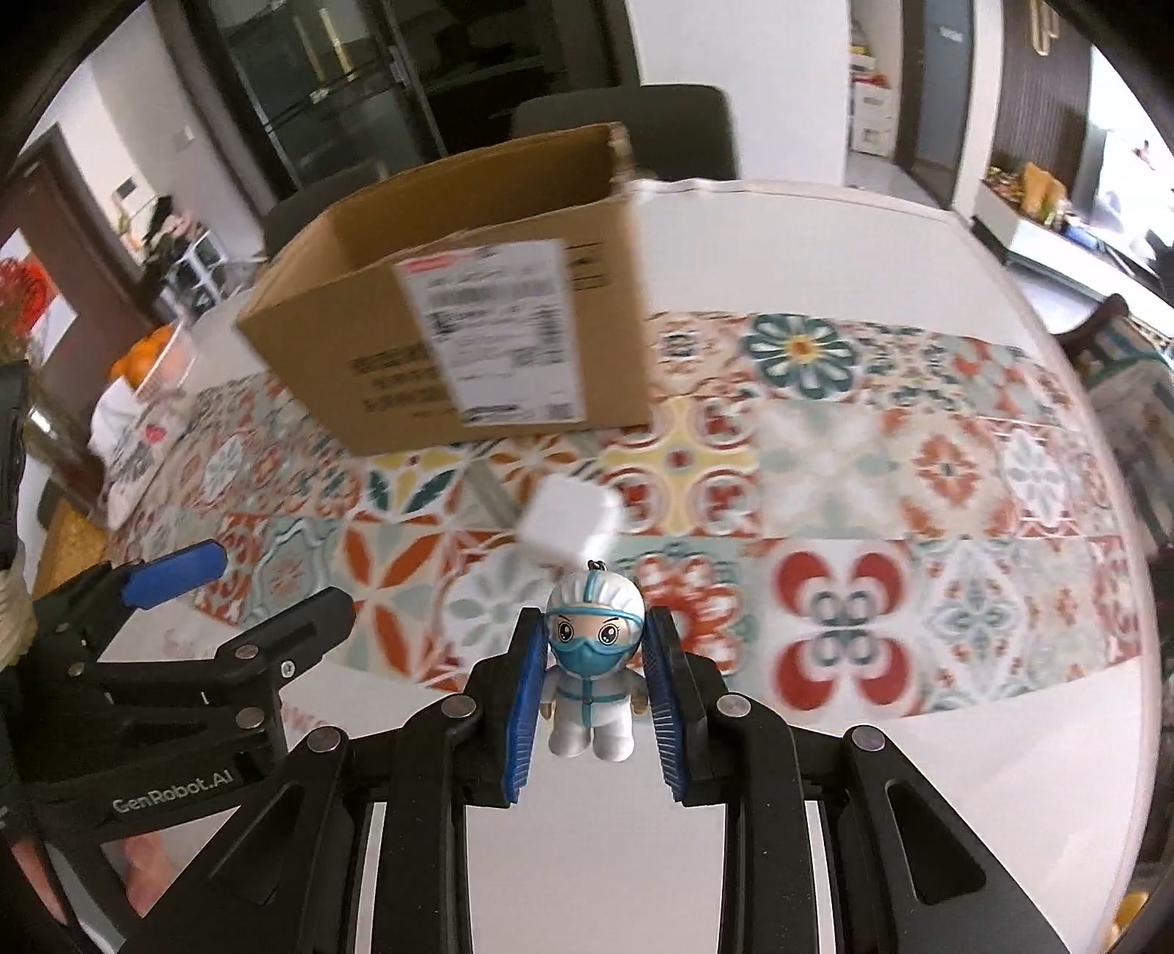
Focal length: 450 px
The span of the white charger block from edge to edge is 4.8 centimetres.
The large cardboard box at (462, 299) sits 18.9 centimetres from the camera.
